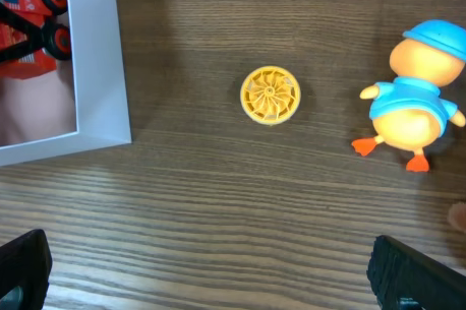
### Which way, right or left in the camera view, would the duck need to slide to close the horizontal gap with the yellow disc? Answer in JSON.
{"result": "left"}

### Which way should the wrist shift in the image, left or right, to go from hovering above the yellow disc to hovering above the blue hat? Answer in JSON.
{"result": "right"}

